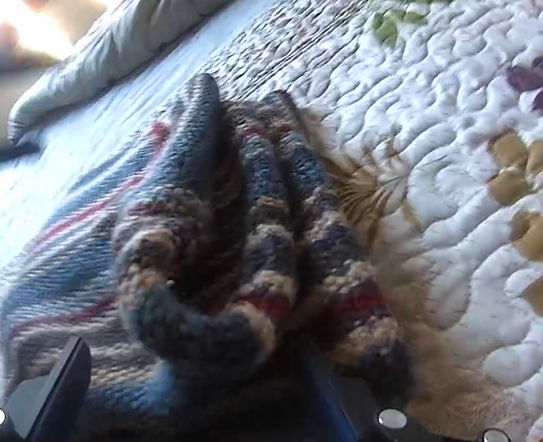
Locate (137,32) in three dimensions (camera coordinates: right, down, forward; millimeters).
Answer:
(-249, -384, 669)

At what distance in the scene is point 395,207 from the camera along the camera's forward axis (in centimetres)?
18.3

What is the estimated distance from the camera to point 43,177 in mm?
807

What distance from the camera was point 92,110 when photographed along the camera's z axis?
81.5cm

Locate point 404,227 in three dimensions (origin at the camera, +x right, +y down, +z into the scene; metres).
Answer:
(0.063, 0.002, 0.174)

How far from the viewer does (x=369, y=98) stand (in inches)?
9.32

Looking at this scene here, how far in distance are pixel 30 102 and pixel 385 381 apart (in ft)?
4.338

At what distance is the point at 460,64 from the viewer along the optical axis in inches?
7.86

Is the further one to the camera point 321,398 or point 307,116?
point 307,116

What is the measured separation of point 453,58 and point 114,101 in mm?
697

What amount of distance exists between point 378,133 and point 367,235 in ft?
0.219

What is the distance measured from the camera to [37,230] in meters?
0.629

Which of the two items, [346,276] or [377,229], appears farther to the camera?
[377,229]

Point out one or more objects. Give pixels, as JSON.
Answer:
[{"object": "sweater", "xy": [207, 240]}]

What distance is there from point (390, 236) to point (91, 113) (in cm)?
82.4

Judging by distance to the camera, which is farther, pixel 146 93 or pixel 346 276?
pixel 146 93

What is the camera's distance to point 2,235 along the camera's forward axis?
0.782m

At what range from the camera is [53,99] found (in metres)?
0.957
